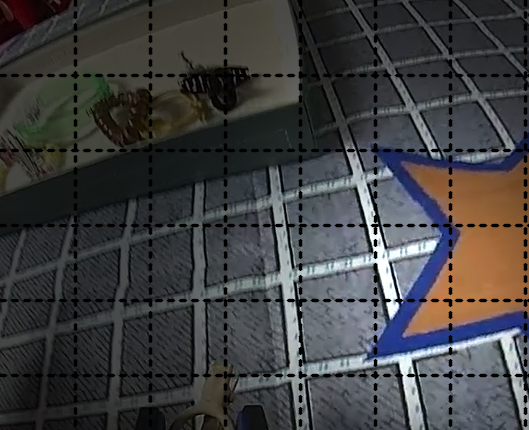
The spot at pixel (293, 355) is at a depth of 0.17 meters.
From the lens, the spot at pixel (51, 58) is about 0.40 meters away.
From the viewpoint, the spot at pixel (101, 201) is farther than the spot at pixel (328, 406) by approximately 0.10 meters.
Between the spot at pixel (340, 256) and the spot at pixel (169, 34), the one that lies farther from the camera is the spot at pixel (169, 34).
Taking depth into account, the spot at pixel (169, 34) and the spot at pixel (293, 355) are 0.30 meters apart.
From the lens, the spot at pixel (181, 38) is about 0.36 meters away.
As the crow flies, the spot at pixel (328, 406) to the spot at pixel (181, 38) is 0.31 meters.
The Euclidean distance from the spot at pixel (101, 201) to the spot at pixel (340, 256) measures 0.14 meters.
